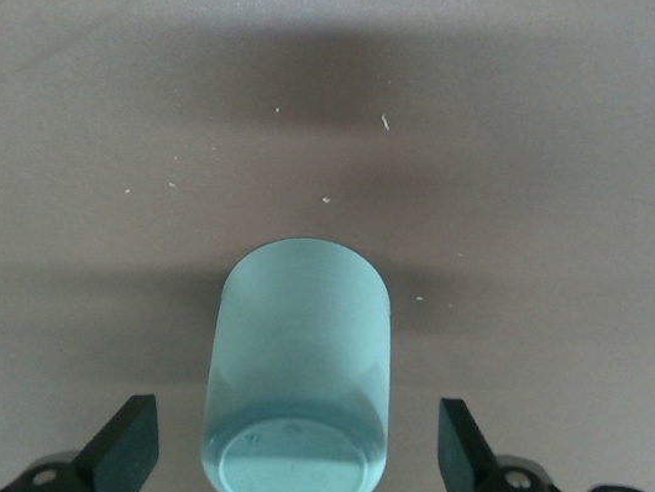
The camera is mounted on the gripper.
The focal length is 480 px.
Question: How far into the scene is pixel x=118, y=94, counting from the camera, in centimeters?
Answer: 17 centimeters

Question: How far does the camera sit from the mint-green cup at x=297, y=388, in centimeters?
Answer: 13 centimeters

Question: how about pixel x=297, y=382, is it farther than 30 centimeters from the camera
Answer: nope

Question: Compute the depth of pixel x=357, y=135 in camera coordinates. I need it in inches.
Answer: 7 inches

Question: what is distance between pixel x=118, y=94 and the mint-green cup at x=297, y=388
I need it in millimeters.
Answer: 123 millimeters

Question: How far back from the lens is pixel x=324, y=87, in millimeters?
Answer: 172 millimeters

